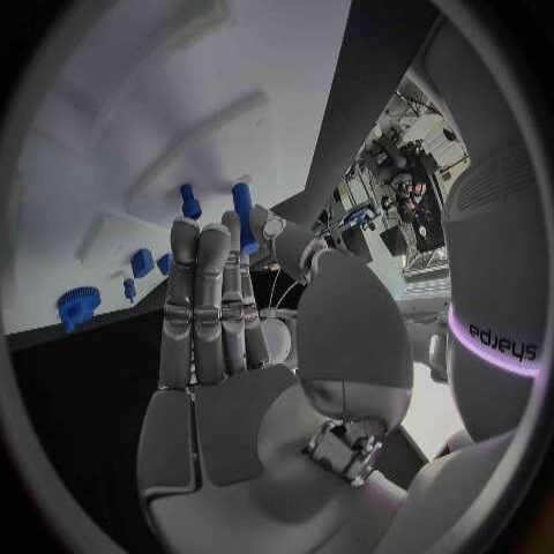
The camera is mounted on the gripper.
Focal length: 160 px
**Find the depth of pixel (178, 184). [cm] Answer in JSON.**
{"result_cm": 8.9}

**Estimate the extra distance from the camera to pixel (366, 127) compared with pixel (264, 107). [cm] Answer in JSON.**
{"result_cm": 5.8}

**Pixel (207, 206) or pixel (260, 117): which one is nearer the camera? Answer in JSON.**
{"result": "pixel (260, 117)"}

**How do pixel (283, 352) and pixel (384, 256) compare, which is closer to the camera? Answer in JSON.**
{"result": "pixel (283, 352)"}

